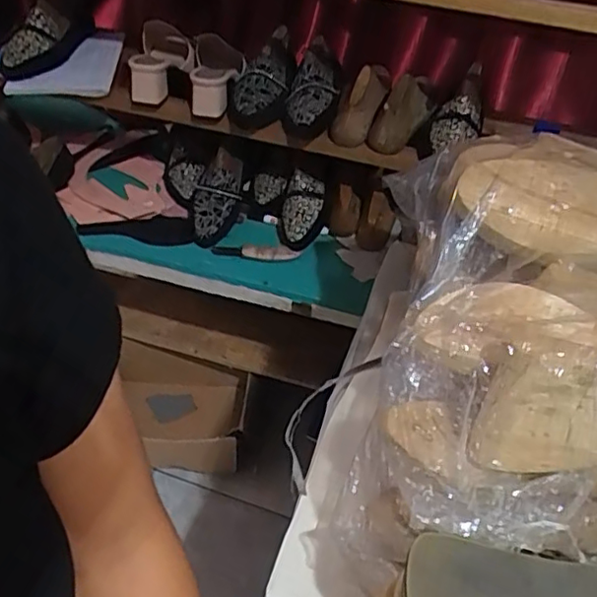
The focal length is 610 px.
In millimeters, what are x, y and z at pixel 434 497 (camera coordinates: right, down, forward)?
(83, 121, 369)

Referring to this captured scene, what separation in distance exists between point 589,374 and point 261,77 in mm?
732

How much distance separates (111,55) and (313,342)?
70.9 cm

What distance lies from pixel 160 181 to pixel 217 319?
15.10 inches

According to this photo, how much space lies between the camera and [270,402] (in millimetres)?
1396

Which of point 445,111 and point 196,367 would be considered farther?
point 196,367

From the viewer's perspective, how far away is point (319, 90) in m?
0.923

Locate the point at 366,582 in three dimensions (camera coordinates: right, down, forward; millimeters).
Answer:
(57, 235, 500)

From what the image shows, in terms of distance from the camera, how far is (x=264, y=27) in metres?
1.089

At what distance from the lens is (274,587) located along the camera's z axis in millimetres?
513

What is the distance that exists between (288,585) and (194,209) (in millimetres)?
701

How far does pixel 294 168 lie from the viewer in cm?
108.6

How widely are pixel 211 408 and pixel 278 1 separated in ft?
3.226

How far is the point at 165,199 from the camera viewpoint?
1.158 m

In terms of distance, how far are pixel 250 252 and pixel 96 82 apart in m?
0.411

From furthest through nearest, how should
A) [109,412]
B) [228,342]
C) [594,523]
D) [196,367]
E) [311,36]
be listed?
[196,367] > [228,342] > [311,36] > [594,523] > [109,412]

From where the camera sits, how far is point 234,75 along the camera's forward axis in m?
1.019

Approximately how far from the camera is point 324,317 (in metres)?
0.996

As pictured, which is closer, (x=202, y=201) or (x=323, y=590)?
(x=323, y=590)

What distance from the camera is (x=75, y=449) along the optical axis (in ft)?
0.890

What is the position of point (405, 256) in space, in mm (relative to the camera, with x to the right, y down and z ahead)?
(148, -58, 836)

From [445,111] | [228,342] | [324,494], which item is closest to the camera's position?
[324,494]

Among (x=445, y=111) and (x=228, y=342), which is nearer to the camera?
(x=445, y=111)
